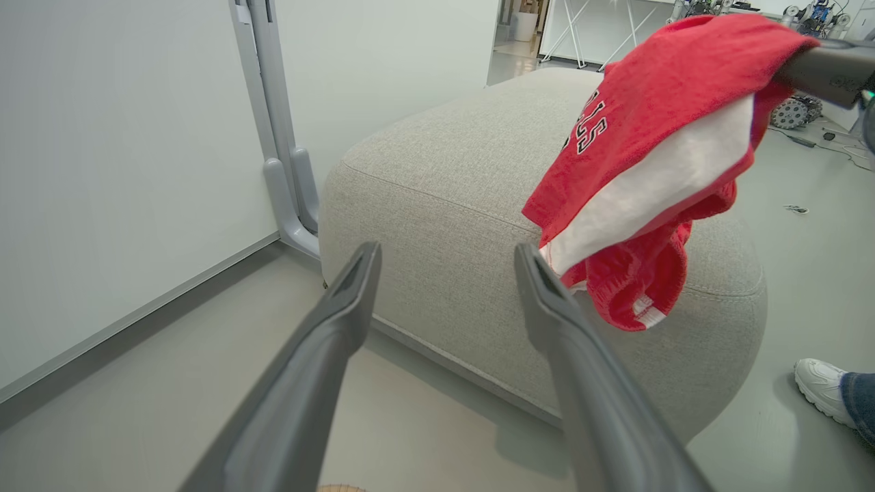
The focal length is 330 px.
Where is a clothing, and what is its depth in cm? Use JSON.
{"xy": [672, 121], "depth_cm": 17.2}
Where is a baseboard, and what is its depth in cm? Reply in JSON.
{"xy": [74, 349], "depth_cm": 48.3}
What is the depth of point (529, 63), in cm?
317.6
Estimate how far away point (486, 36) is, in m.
1.23
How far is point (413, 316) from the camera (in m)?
0.47
